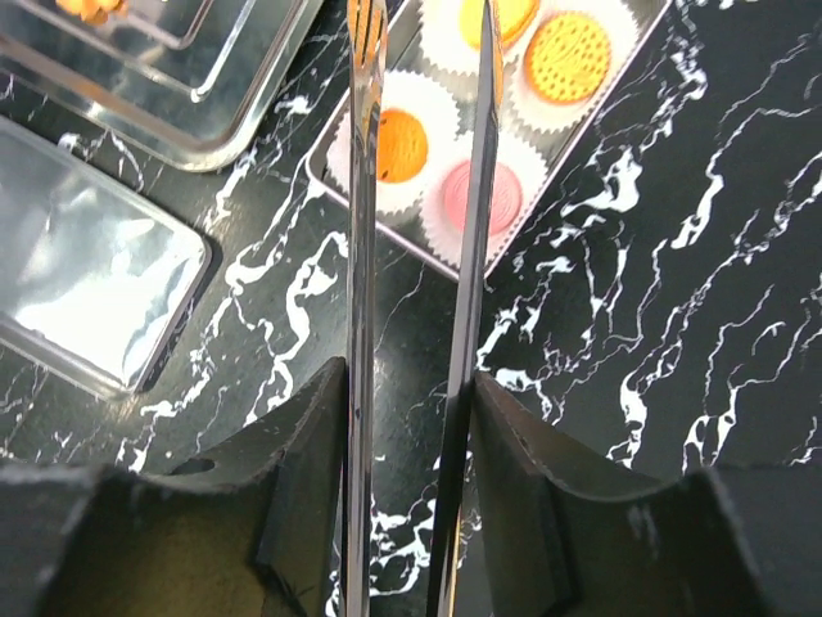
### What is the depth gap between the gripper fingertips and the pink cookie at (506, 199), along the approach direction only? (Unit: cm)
about 16.4 cm

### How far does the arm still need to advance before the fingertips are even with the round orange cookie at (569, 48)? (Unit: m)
about 0.223 m

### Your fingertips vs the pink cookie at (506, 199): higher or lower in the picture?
lower

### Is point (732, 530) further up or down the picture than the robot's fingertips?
down

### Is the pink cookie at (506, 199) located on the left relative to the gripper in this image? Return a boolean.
false

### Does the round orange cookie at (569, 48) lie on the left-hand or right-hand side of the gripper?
right

